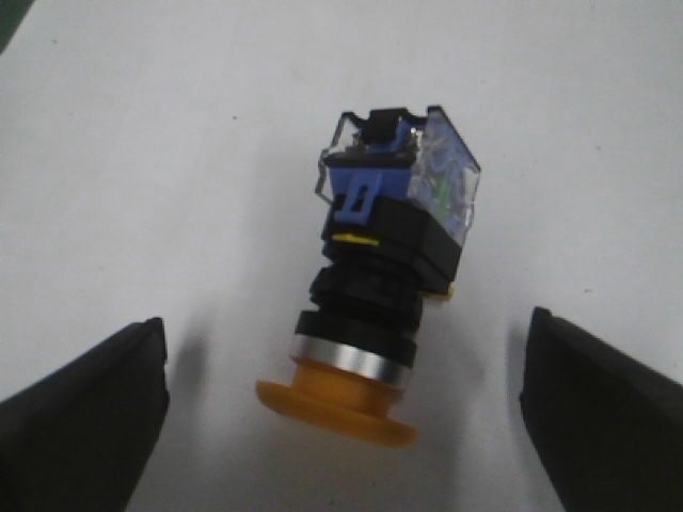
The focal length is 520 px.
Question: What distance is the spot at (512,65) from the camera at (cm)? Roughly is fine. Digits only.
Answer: 18

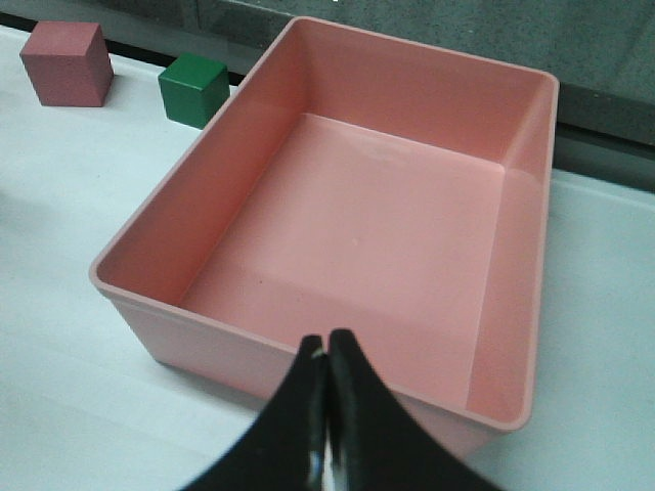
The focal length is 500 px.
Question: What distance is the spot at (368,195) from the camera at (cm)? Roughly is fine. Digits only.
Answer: 47

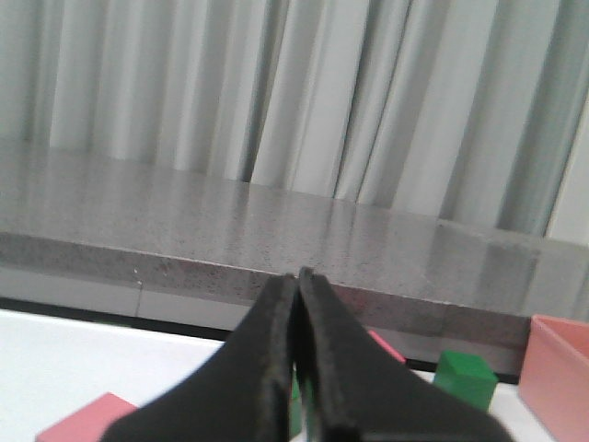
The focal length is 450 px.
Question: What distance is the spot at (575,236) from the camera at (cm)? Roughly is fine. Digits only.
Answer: 127

